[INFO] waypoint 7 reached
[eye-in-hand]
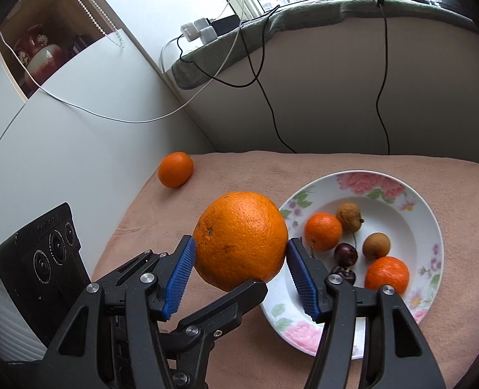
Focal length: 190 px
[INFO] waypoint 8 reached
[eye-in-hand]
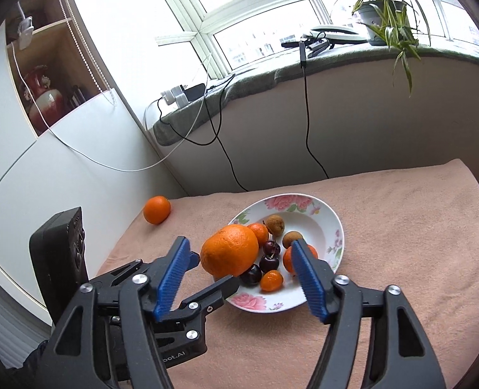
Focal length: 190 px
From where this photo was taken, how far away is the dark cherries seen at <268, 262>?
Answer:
approximately 22.8 cm
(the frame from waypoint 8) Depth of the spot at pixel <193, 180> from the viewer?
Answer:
approximately 65.6 cm
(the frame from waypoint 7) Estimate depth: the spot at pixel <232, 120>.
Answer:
approximately 47.1 cm
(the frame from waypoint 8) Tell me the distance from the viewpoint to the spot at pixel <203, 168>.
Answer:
approximately 59.2 cm
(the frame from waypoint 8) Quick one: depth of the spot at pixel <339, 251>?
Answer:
approximately 18.7 cm
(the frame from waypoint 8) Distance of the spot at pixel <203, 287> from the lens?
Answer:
approximately 26.7 cm
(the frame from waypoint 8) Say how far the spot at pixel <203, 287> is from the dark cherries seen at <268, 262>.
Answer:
approximately 11.4 cm
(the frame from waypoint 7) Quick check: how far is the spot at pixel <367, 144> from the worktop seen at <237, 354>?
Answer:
approximately 41.9 cm
